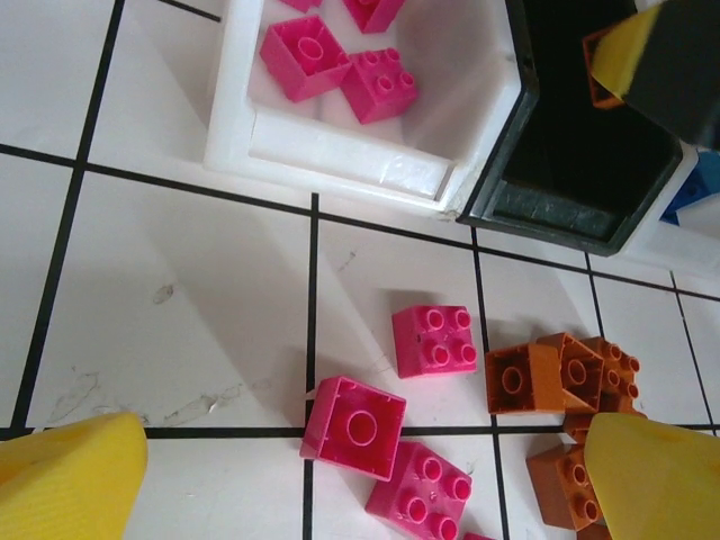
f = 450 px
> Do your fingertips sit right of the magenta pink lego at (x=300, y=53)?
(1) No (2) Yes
2
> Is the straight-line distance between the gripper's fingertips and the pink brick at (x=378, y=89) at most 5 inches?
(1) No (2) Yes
1
